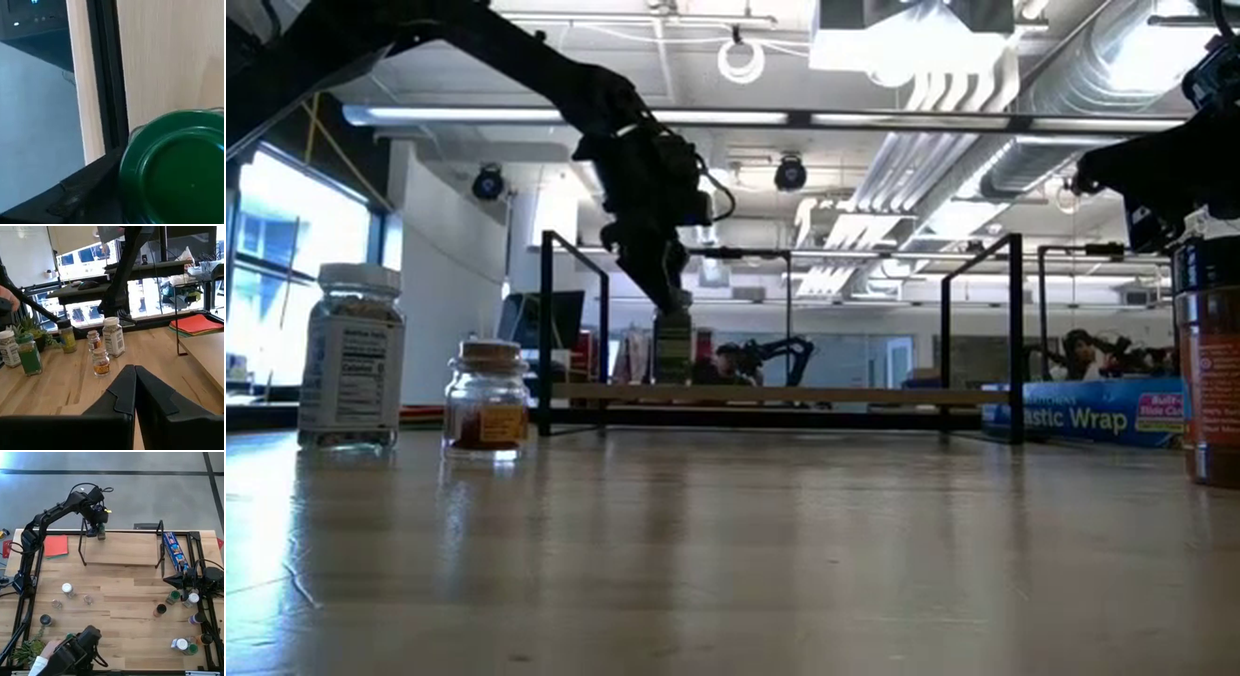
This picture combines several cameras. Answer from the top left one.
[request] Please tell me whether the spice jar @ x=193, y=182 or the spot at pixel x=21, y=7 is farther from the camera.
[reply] As for the spice jar @ x=193, y=182 and the spot at pixel x=21, y=7, the farther away is the spot at pixel x=21, y=7.
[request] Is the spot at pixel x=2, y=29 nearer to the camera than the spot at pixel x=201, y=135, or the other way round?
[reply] Between the spot at pixel x=2, y=29 and the spot at pixel x=201, y=135, the nearer to the camera turns out to be the spot at pixel x=201, y=135.
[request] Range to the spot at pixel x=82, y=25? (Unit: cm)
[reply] In this image, the depth of the spot at pixel x=82, y=25 is roughly 21.3 centimeters.
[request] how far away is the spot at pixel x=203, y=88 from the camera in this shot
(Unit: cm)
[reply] In this image, the depth of the spot at pixel x=203, y=88 is roughly 17.6 centimeters.
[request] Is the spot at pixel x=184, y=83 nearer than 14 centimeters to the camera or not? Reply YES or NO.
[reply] NO
